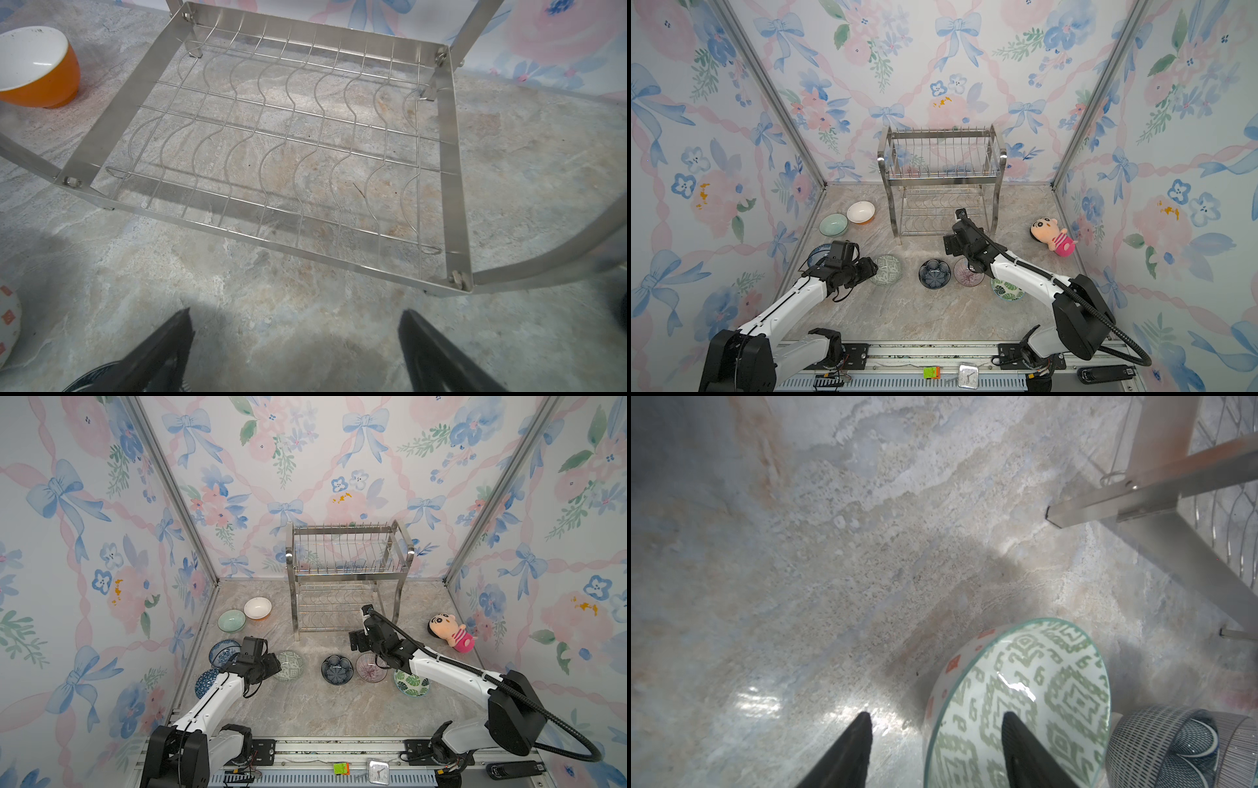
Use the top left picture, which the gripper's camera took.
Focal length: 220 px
- fingertips to the steel dish rack @ x=271, y=136: 25 centimetres
